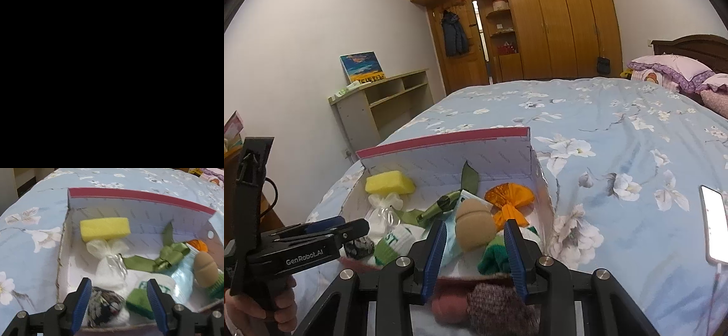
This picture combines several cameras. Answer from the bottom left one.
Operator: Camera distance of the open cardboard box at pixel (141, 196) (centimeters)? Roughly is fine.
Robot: 19 centimeters
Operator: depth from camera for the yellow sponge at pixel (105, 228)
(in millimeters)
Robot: 178 millimeters
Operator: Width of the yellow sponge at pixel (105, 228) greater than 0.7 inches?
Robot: Yes
